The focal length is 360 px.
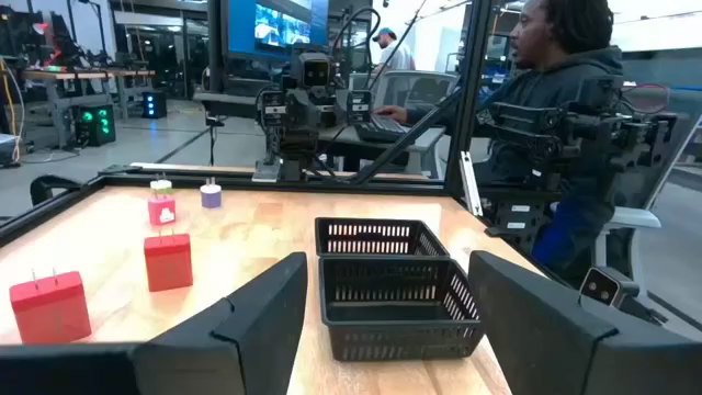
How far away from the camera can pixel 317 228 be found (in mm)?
467

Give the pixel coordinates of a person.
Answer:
[563, 79]

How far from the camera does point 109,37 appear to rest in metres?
4.34

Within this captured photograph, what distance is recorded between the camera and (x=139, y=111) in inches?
191.45

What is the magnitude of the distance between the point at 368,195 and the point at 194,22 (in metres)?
5.09

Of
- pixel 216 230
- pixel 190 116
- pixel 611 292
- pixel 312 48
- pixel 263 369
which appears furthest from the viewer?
pixel 190 116

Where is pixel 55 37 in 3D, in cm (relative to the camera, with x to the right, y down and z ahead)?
(-333.9, -182.5, 393.4)

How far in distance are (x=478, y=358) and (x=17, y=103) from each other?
16.917 feet

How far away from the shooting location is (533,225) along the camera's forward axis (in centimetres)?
84.4

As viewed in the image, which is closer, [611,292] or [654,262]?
[611,292]

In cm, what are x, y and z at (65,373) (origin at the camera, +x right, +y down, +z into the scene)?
(-2.9, 1.7, 3.5)

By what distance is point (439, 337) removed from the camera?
0.31 metres

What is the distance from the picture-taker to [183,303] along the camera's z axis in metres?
0.38

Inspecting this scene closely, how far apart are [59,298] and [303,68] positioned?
437mm

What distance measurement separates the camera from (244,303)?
0.235 feet

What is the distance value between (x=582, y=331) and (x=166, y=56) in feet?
18.47

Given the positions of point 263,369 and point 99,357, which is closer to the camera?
point 99,357

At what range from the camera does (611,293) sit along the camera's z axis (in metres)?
0.39
